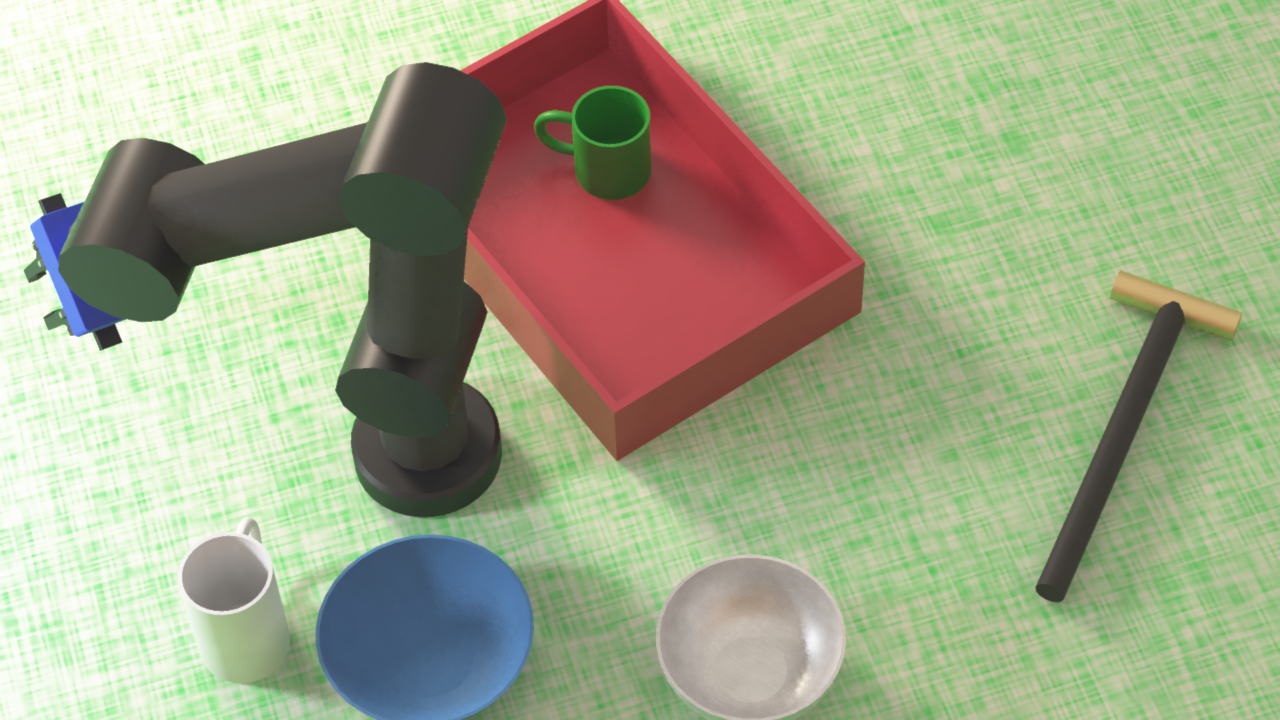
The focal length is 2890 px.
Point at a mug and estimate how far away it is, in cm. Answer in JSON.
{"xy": [229, 586], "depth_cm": 233.3}
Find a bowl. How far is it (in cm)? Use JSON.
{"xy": [424, 629], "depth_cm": 234.3}
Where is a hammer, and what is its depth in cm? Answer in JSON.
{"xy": [1128, 413], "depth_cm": 241.9}
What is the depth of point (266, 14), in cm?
272.0
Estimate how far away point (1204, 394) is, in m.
2.458
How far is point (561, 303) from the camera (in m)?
2.522
